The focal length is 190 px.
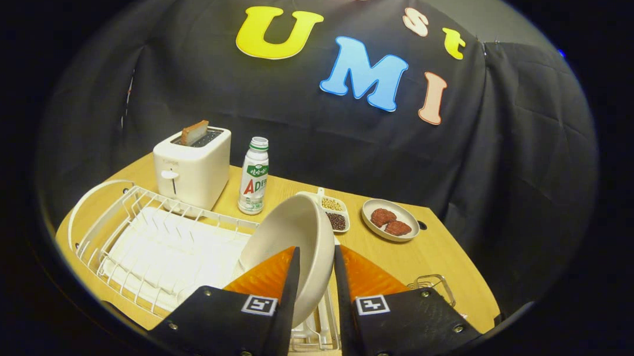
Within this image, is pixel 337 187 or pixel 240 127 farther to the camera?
pixel 337 187

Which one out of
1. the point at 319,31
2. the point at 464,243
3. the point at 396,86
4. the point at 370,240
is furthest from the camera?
the point at 464,243

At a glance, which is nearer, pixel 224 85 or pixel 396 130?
pixel 224 85

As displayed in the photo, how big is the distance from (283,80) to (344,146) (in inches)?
15.31

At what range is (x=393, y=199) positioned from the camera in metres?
0.913

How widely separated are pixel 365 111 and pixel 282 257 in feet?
2.413

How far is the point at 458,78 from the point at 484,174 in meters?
0.606

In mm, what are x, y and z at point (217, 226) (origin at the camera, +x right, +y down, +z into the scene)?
(-175, 99, 295)

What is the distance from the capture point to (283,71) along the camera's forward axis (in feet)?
2.011

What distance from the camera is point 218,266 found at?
22.7 cm

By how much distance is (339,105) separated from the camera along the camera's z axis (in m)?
0.697

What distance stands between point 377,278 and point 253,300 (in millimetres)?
66

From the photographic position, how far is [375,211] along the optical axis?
521 mm

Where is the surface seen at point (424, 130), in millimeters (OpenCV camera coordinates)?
(508, -256, 779)

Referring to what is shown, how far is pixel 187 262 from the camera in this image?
0.209 m

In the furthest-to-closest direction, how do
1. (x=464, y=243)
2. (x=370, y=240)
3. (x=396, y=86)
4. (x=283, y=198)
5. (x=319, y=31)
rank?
(x=464, y=243) → (x=396, y=86) → (x=319, y=31) → (x=283, y=198) → (x=370, y=240)

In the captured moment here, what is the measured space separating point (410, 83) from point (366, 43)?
281 millimetres

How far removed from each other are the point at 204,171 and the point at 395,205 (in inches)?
20.98

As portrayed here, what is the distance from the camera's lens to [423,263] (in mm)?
368

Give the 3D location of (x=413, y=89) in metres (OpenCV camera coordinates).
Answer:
(0.431, -0.453, 0.693)

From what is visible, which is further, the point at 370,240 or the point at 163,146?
the point at 370,240

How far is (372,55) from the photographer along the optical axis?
24.09 inches

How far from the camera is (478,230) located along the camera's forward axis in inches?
28.24
